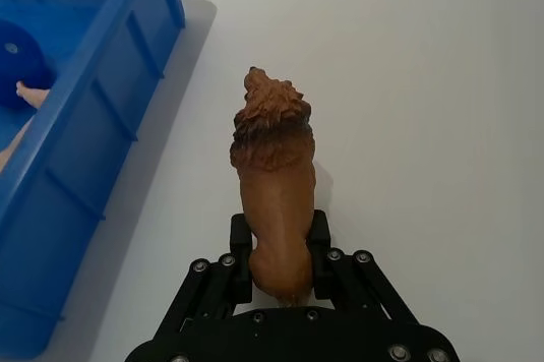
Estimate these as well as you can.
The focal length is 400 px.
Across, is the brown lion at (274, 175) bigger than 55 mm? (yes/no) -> No.
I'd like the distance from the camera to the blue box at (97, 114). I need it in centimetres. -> About 18.4 cm.
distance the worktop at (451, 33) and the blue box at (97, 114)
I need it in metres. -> About 0.221 m.
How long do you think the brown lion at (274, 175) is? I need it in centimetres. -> About 8.6 cm.
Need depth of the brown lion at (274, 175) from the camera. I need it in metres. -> About 0.161 m.
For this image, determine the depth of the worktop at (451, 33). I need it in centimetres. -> About 26.1 cm.
